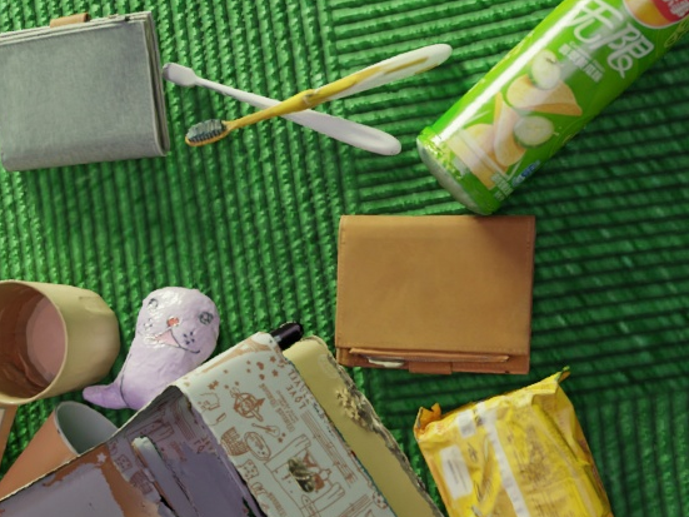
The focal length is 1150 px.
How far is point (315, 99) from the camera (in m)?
0.776
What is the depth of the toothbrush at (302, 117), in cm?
80.6
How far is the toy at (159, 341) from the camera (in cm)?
81.8
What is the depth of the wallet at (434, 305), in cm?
77.5
